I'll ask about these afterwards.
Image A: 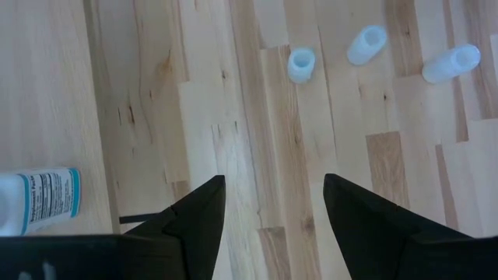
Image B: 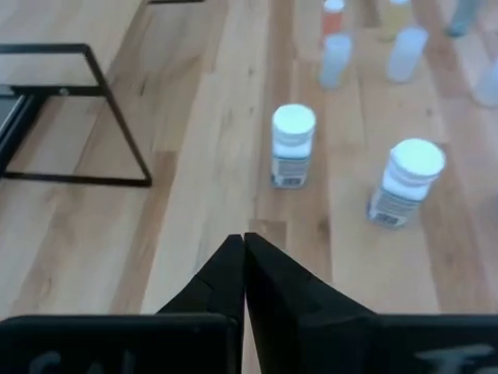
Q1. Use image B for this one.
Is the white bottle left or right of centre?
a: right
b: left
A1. a: right

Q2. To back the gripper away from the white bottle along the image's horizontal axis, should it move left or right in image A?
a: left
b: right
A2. b: right

